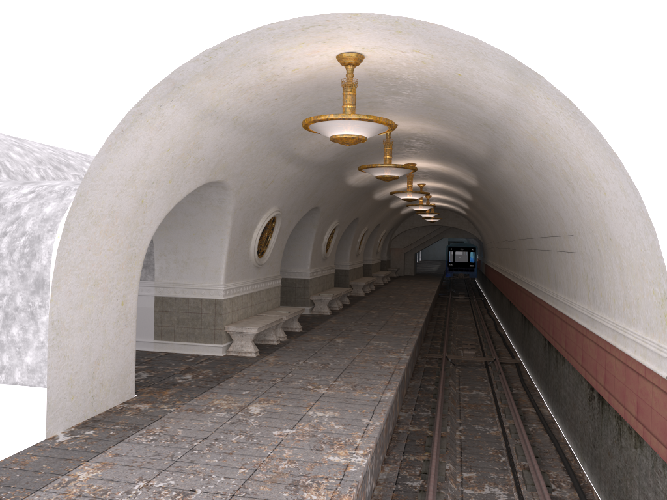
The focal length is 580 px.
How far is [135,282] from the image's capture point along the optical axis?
23.5ft

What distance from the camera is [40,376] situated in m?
7.59

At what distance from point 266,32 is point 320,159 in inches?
228

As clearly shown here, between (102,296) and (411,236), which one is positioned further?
(411,236)

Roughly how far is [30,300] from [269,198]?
14.7 feet

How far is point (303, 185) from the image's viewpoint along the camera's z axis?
11926 mm

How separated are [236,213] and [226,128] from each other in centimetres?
262

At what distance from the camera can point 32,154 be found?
1054 centimetres

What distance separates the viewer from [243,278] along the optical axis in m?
10.9

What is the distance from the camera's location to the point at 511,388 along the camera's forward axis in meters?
12.0

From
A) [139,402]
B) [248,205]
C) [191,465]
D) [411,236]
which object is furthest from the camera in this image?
[411,236]

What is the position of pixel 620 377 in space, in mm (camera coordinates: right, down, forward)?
(2976, 1328, 5991)

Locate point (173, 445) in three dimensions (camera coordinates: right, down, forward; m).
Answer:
(-1.55, 1.89, 5.59)

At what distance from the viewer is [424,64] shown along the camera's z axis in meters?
6.14

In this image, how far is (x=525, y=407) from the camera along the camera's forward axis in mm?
10883

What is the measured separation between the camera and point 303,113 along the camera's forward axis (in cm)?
813

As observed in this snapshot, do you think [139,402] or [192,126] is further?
[139,402]

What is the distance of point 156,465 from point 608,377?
4.85m

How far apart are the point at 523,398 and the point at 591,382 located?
450cm

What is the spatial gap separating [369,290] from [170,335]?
13880 millimetres

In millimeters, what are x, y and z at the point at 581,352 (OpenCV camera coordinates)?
(3355, 1385, 7799)

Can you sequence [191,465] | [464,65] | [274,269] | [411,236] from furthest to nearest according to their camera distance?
[411,236] → [274,269] → [464,65] → [191,465]

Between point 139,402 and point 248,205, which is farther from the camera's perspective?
point 248,205
